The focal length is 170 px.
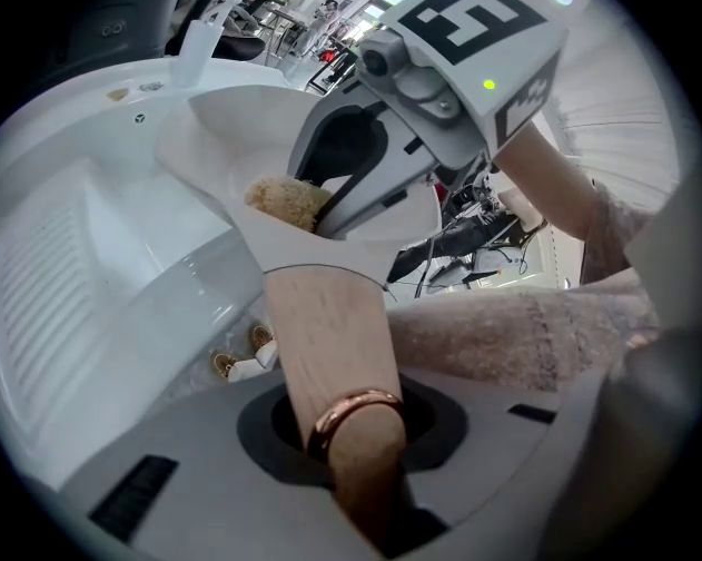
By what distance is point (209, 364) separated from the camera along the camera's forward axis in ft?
1.96

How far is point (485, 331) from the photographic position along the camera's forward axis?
0.07 meters

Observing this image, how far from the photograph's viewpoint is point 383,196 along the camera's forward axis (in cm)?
9.4

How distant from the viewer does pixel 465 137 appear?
0.06m

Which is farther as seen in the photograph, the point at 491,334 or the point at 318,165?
the point at 318,165

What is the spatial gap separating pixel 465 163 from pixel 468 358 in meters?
0.10

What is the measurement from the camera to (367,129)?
0.10 metres

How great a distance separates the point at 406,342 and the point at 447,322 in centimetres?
2.8

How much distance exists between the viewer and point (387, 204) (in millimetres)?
106

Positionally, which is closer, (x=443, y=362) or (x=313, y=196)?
(x=443, y=362)

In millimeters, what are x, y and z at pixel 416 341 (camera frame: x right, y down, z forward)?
(40, 37, 95)

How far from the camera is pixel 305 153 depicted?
10.7 cm

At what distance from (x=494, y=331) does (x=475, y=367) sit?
23 mm

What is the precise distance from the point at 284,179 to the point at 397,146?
72 millimetres

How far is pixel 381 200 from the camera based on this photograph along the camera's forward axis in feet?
0.31

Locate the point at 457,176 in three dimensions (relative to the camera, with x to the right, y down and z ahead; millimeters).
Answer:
(78, -76, 98)

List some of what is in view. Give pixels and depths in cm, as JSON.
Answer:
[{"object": "scrubber", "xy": [286, 199], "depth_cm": 9.0}]
